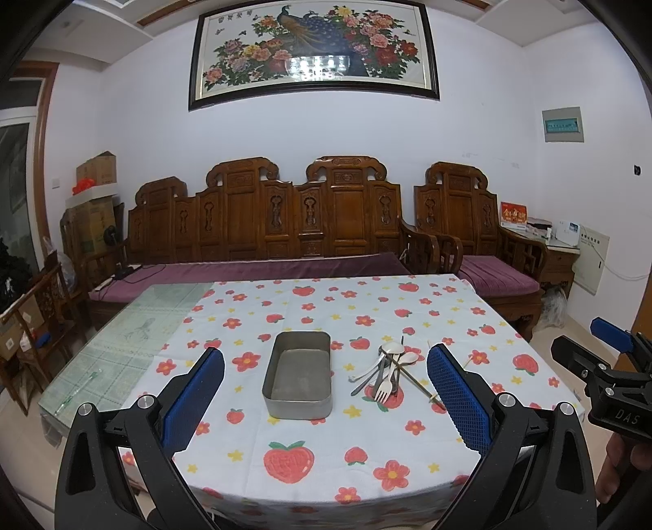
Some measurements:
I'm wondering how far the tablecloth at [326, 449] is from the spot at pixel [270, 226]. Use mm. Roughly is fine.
Approx. 1430mm

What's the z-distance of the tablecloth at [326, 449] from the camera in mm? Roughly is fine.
Approx. 339mm

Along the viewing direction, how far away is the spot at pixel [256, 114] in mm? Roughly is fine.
Approx. 1393mm

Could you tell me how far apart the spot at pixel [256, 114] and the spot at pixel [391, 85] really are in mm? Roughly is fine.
Approx. 949mm

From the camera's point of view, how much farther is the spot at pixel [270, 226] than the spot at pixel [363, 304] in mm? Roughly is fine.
Approx. 793mm

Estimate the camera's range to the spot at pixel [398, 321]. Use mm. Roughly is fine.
Approx. 691mm

